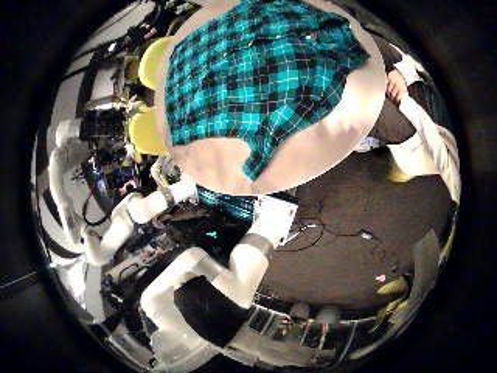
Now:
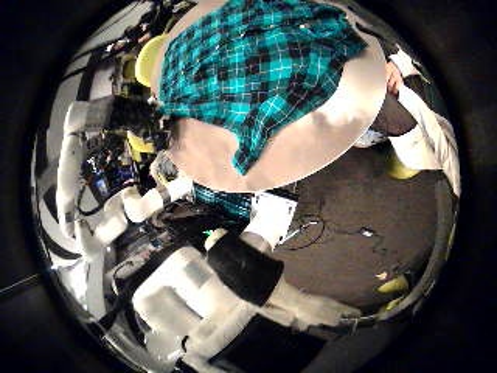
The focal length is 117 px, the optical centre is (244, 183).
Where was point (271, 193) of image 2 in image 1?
[272, 196]
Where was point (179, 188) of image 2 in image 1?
[182, 191]
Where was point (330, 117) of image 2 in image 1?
[333, 127]
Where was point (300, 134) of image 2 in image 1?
[307, 143]
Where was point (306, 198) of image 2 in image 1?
[306, 201]
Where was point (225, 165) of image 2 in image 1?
[235, 171]
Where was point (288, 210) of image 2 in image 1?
[289, 213]
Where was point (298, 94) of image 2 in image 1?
[306, 105]
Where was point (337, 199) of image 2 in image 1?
[336, 203]
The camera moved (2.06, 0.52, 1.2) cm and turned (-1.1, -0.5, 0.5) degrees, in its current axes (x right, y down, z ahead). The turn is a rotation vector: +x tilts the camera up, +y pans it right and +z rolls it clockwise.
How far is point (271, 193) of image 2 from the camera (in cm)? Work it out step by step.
In image 1: (272, 196)
Lens distortion: small
Without the rotation = (272, 196) rotated by (1.1, 0.5, -0.5) degrees = (273, 194)
Disparity in x = 273 - 271 = 2 px, too small to triangulate
Depth by eye ≈ 34.3 cm
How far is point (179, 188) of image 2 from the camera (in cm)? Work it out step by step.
In image 1: (182, 191)
Lens distortion: too large to triangulate
Depth by eye ≈ 50.4 cm
